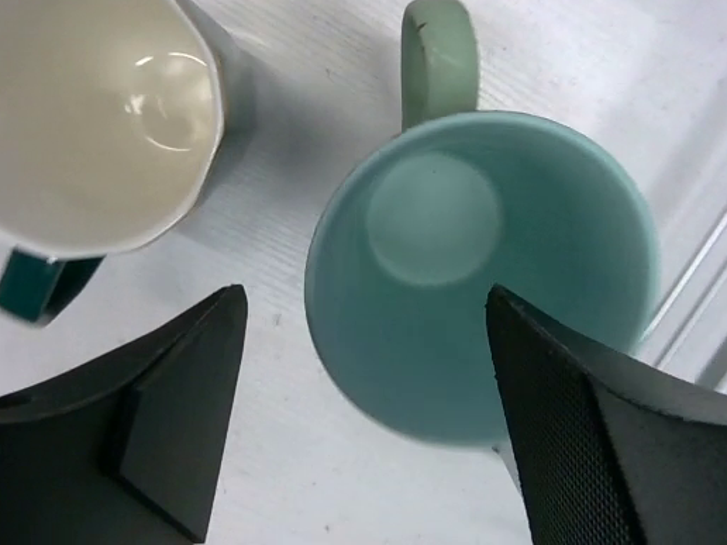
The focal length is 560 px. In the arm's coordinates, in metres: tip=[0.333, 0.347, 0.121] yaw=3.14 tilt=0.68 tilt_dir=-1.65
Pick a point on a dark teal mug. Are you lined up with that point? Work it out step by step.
Dark teal mug: at (62, 96)
Spot straight below the gripper: (350, 204)
Offset right in the picture ≈ -0.092 m
Offset up in the picture ≈ 0.049 m
Picture right, in the arm's axes = (cos(yaw), sin(yaw)) = (cos(3.14), sin(3.14)) = (-1.000, 0.002)
Picture up, in the arm's axes = (-sin(yaw), cos(yaw)) = (-0.002, -1.000)
Move = offset right × picture right + offset up × picture up = -0.092 × (-1.000, 0.002) + 0.049 × (-0.002, -1.000) = (0.092, -0.049) m
Target = tip + move = (0.333, 0.347) + (0.092, -0.049) = (0.425, 0.298) m
Length of the move = √(0.092² + (-0.049)²) = 0.104 m
Lined up (within 0.02 m)? 0.104 ≥ 0.02, so no
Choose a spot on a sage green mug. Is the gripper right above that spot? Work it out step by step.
Sage green mug: at (469, 278)
Spot straight below the gripper: (350, 204)
Offset right in the picture ≈ 0.053 m
Offset up in the picture ≈ -0.031 m
Picture right, in the arm's axes = (cos(yaw), sin(yaw)) = (cos(3.14), sin(3.14)) = (-1.000, 0.002)
Picture up, in the arm's axes = (-sin(yaw), cos(yaw)) = (-0.002, -1.000)
Move = offset right × picture right + offset up × picture up = 0.053 × (-1.000, 0.002) + (-0.031) × (-0.002, -1.000) = (-0.053, 0.031) m
Target = tip + move = (0.333, 0.347) + (-0.053, 0.031) = (0.280, 0.378) m
Length of the move = √((-0.053)² + 0.031²) = 0.061 m
Lined up (within 0.02 m)? 0.061 ≥ 0.02, so no
